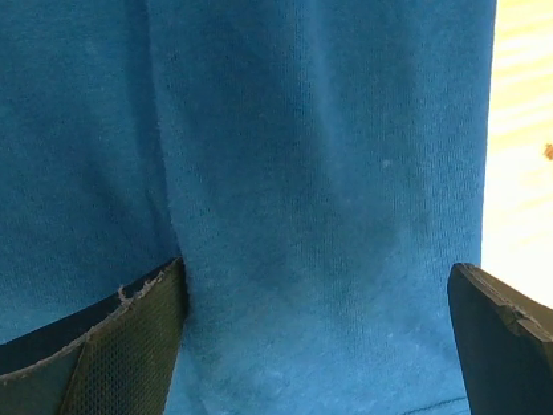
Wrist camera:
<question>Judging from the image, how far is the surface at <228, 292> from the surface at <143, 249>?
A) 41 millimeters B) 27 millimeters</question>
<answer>B) 27 millimeters</answer>
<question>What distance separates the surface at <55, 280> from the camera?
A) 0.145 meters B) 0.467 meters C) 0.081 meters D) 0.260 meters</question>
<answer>A) 0.145 meters</answer>
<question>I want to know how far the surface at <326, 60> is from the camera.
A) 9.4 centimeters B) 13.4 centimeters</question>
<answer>B) 13.4 centimeters</answer>
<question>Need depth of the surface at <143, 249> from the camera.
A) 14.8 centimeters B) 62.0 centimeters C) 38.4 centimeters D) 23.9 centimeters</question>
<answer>A) 14.8 centimeters</answer>
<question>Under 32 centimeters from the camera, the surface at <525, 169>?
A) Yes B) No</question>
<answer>A) Yes</answer>
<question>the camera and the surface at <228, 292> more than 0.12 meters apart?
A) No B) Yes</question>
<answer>B) Yes</answer>
